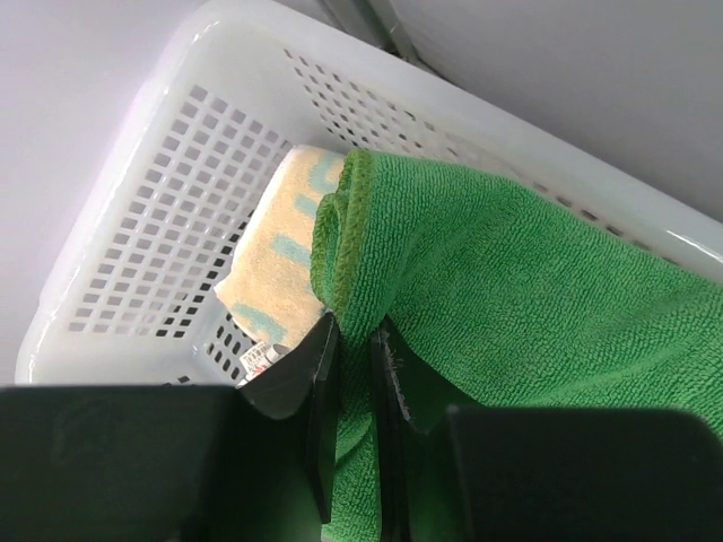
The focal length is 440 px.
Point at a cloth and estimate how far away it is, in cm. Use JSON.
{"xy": [267, 294], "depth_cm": 27.0}
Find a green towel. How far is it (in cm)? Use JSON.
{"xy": [525, 304], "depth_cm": 14.0}
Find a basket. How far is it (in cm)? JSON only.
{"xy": [254, 79], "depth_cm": 24.3}
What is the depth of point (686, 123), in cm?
15.9
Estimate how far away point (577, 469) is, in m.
0.031
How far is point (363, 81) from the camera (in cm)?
19.6
